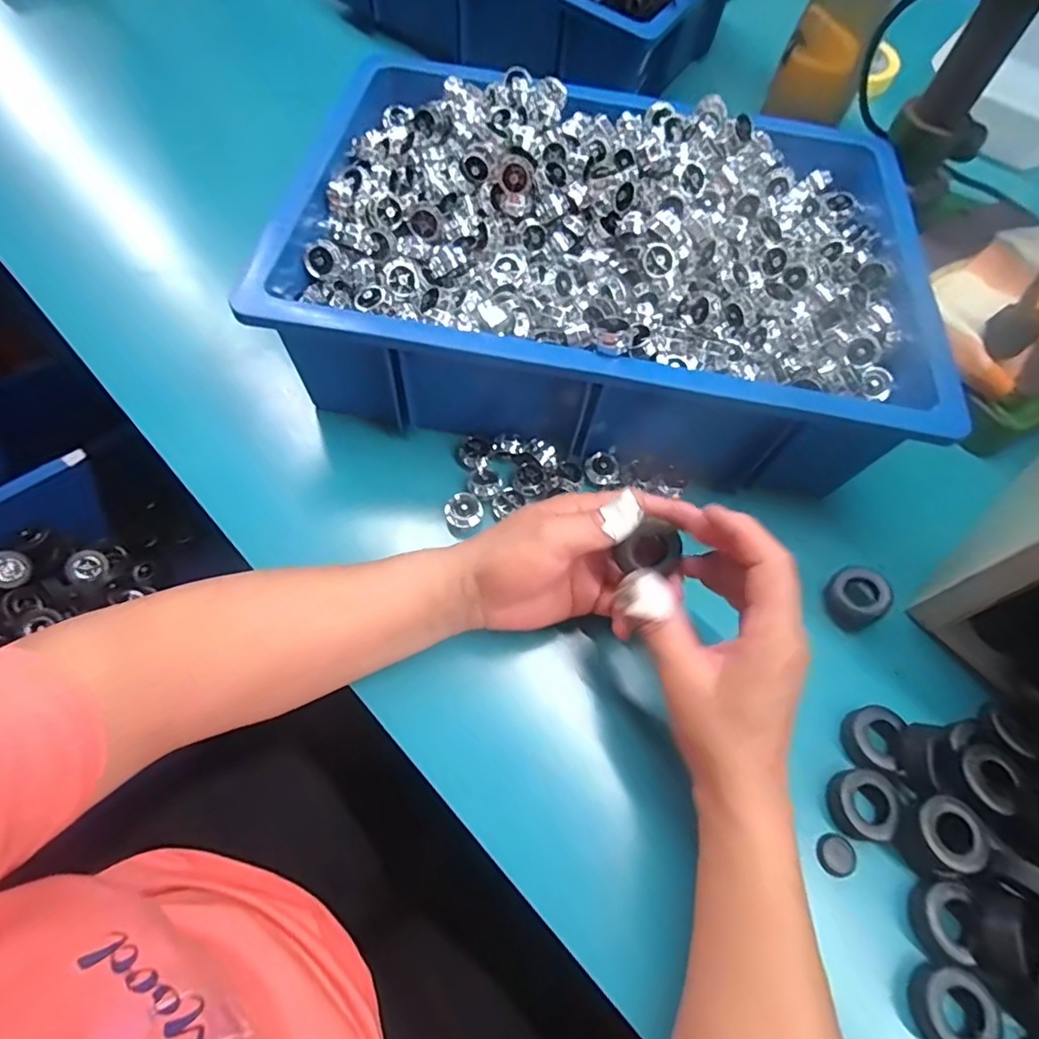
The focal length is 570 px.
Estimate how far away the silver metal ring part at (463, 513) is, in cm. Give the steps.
Endpoints: (443, 510), (483, 510)
Physical size ≈ 2.8 cm
Size in the image = 483 − 443 = 40 px
Distance = focal length × physical size / size in the image = 570 × 2.8 / 40 = 39.9 cm
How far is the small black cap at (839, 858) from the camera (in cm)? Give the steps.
Endpoints: (836, 833), (836, 877)
Physical size ≈ 2.5 cm
Size in the image = 877 − 833 = 44 px
Distance = focal length × physical size / size in the image = 570 × 2.5 / 44 = 32.4 cm
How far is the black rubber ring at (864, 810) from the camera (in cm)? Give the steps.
Endpoints: (826, 801), (902, 801)
Physical size ≈ 4.3 cm
Size in the image = 902 − 826 = 76 px
Distance = focal length × physical size / size in the image = 570 × 4.3 / 76 = 32.2 cm
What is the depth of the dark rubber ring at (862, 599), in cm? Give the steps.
Endpoints: (823, 599), (893, 599)
Physical size ≈ 4.8 cm
Size in the image = 893 − 823 = 70 px
Distance = focal length × physical size / size in the image = 570 × 4.8 / 70 = 39.1 cm
